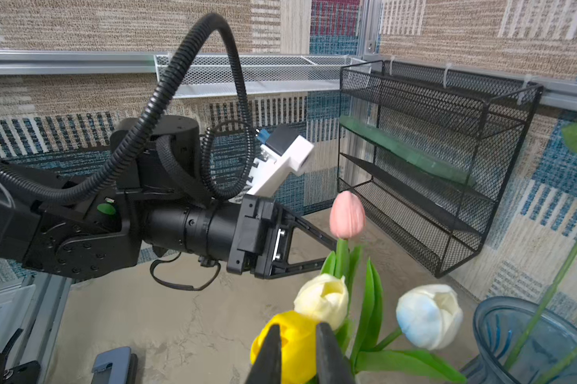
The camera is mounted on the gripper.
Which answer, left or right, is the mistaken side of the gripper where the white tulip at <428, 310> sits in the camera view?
Left
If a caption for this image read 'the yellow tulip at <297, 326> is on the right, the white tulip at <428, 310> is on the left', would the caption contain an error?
Yes
